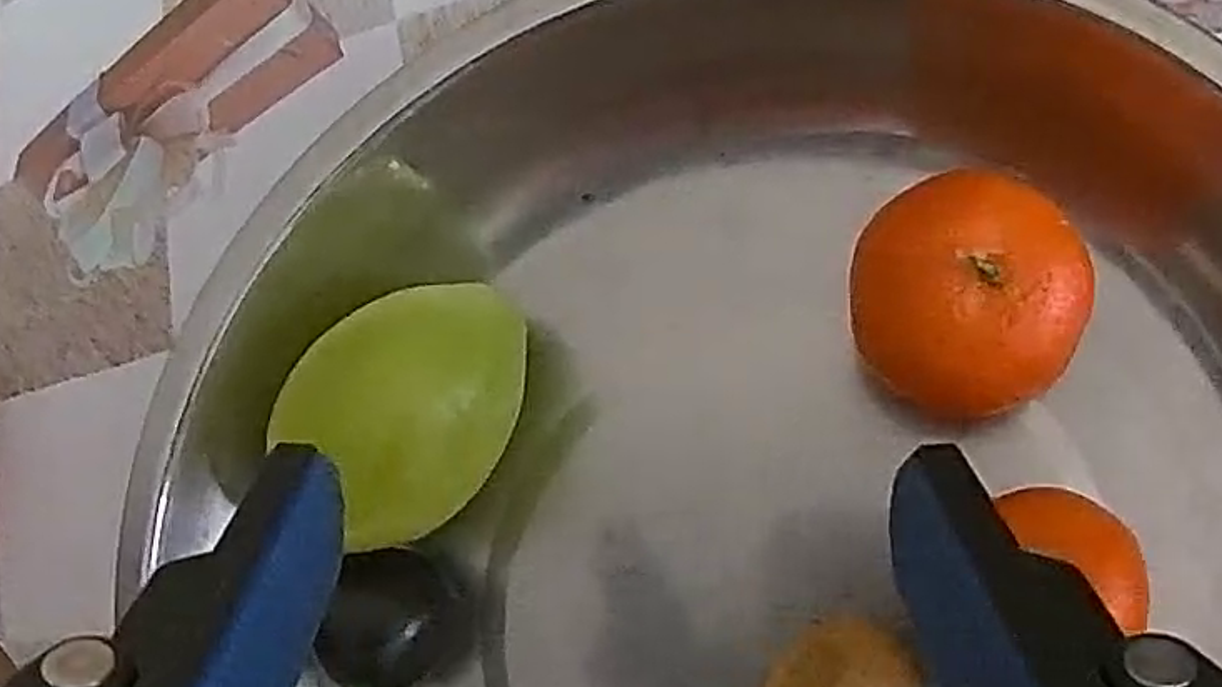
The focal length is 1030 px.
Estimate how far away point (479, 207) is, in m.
0.20
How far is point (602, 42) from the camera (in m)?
0.18
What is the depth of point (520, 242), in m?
0.20
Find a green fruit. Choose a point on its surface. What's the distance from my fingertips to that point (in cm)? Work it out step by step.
Where the fingertips would meet: pixel (616, 482), depth ≈ 12.9 cm
Green fruit: pixel (405, 396), depth ≈ 16.4 cm
Ahead = object depth - fingertip depth = 16.4 - 12.9 = 3.5 cm
Right of the fingertips ≈ -3.4 cm
Down from the fingertips ≈ -0.4 cm
Distance = sqrt(ahead^2 + right^2 + down^2) = sqrt(3.5^2 + (-3.4)^2 + (-0.4)^2) = 4.9 cm
